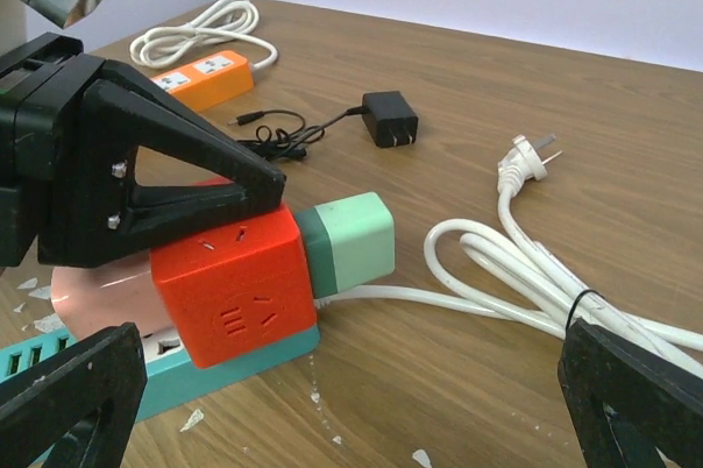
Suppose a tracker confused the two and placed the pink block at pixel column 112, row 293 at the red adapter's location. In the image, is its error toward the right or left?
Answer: right
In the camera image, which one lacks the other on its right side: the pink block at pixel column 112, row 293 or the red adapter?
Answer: the red adapter
